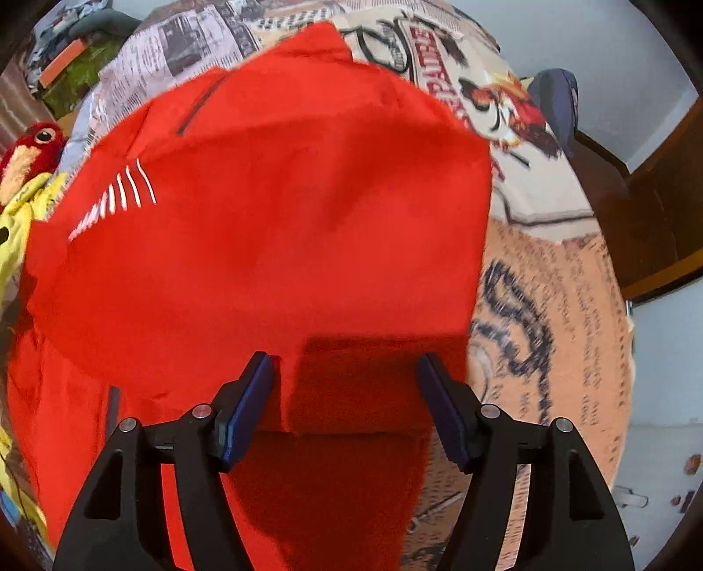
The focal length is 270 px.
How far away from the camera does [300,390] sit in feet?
0.374

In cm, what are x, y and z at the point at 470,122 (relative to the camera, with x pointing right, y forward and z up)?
(13.8, 22.7, 18.1)

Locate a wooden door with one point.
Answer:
(659, 211)

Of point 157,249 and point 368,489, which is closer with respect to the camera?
point 368,489

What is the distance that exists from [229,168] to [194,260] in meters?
0.056

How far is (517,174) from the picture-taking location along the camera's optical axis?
20.6 centimetres

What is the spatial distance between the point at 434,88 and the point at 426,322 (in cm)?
27.3

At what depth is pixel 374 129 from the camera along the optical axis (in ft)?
0.438

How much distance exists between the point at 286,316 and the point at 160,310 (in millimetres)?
72

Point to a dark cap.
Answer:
(556, 106)

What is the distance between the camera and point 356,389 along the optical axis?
0.115 m

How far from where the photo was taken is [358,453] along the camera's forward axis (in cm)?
10.9

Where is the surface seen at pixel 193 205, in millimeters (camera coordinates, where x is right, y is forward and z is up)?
(-84, 131, 48)

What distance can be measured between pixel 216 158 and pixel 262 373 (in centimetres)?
12.3

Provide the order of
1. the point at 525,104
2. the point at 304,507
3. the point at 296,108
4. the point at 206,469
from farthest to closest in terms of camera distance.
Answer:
the point at 525,104
the point at 296,108
the point at 304,507
the point at 206,469

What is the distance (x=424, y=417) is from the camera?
11.2 cm

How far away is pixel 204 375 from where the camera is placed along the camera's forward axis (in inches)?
4.53

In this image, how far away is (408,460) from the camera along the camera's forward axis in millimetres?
110

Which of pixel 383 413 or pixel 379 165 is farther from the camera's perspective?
pixel 379 165
